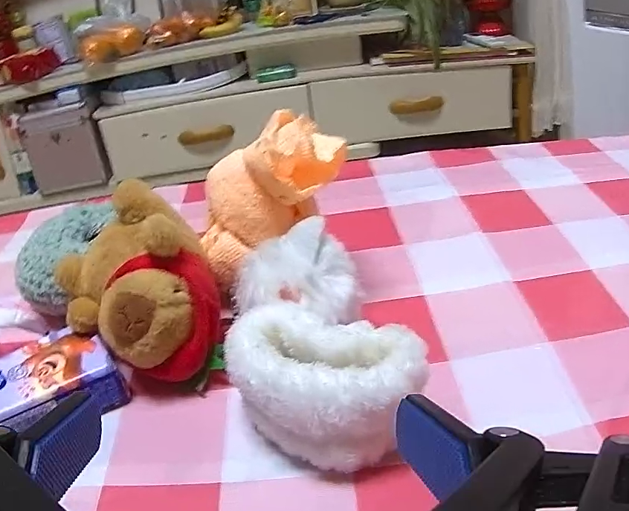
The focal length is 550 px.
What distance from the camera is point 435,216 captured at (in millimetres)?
368

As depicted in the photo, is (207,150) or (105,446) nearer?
(105,446)

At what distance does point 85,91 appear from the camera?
1.24m

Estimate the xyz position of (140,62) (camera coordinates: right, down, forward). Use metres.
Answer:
(-0.401, -0.461, 1.204)

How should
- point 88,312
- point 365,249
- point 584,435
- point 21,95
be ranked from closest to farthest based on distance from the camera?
point 584,435 < point 88,312 < point 365,249 < point 21,95

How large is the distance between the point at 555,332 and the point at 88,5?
1539mm

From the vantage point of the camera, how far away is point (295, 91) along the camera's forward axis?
1.26 m

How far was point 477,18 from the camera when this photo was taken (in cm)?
139.1

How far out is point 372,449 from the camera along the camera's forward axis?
7.56 inches

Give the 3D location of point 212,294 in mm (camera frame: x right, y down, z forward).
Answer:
(-47, 18, 251)

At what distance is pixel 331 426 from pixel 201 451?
0.226 ft

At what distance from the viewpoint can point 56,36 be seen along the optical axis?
1269mm

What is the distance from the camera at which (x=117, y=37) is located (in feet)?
3.85

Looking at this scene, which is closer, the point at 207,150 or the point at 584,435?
the point at 584,435

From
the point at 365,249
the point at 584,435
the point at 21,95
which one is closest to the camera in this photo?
the point at 584,435

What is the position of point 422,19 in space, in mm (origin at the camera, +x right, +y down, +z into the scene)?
(275, -572, 1247)

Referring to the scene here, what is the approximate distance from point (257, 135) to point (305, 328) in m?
1.15

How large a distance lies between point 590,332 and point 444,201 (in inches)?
6.18

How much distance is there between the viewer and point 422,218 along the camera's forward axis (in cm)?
36.7

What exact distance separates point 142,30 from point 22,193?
1.831 feet

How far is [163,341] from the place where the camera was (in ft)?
0.76

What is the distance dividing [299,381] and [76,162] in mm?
1288

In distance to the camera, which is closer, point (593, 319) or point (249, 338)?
point (249, 338)
